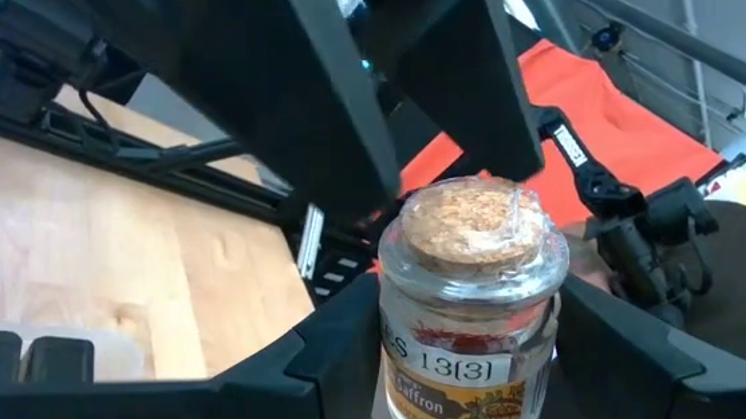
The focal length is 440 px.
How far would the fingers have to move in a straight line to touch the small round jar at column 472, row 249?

approx 0.033 m

